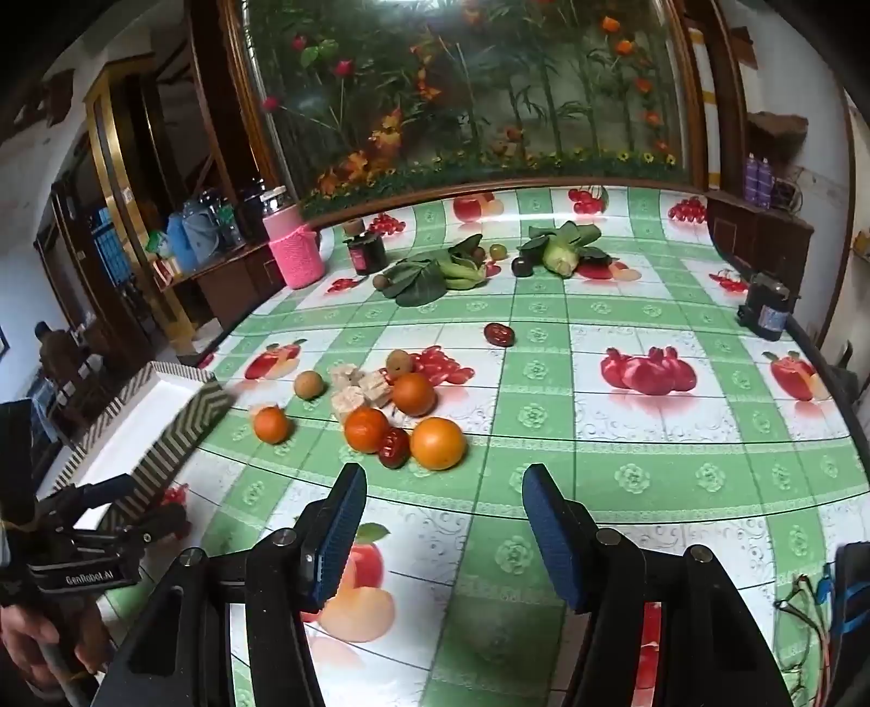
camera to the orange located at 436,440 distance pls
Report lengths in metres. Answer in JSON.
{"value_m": 0.201}
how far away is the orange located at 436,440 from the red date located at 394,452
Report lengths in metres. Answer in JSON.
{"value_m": 0.033}
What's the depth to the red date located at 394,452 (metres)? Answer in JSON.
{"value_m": 0.216}
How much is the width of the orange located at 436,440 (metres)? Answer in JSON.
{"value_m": 0.034}
